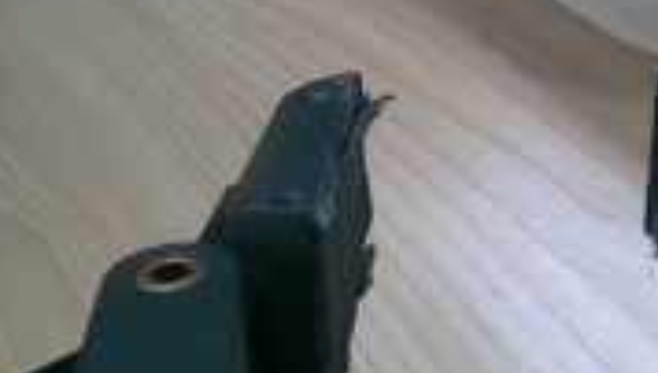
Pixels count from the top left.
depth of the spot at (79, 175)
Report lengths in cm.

Around 27.4 centimetres.

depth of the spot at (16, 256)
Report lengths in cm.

Around 26.5 centimetres.

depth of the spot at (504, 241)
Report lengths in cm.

Around 20.8 centimetres.

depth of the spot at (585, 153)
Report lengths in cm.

Around 21.2 centimetres.

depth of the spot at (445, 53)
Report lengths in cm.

Around 24.6 centimetres.

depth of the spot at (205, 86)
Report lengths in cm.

Around 27.4 centimetres.

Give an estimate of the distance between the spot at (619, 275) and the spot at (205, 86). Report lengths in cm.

Around 14.9 centimetres.

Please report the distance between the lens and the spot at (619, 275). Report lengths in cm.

Around 19.2 centimetres.

